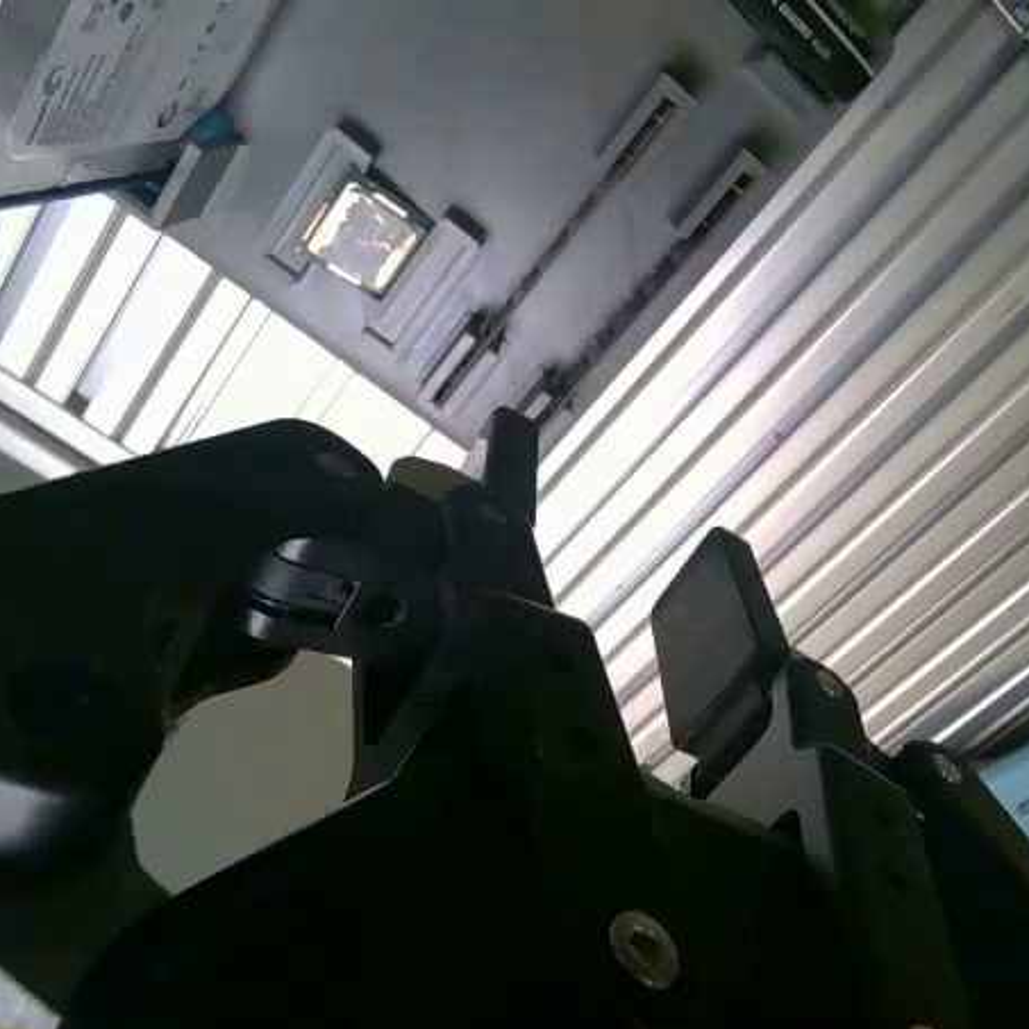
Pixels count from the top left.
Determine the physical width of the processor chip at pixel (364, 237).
Approximately 3.4 centimetres
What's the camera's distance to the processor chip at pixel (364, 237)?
Approximately 32.5 centimetres
